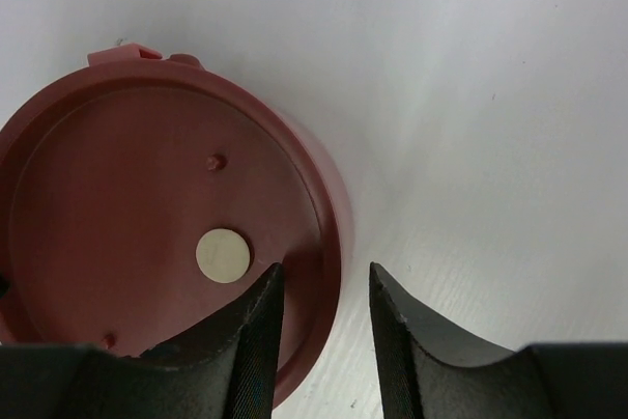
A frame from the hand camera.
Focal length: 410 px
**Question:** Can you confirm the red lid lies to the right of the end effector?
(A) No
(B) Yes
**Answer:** A

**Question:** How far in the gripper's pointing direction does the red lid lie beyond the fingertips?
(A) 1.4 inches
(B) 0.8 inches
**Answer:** A

